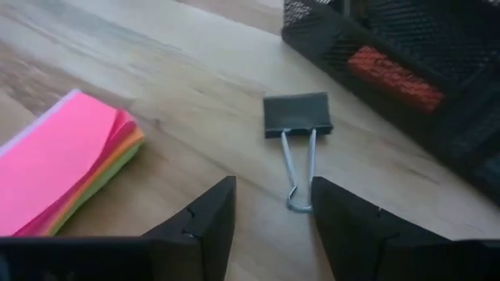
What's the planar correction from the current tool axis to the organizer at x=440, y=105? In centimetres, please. Shift 7.6 centimetres right and 3.1 centimetres up.
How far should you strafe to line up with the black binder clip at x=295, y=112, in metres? 0.013 metres right.
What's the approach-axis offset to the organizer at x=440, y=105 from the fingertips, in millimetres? About 18 millimetres along the axis.
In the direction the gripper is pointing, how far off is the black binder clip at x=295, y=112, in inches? Still 1.3 inches.
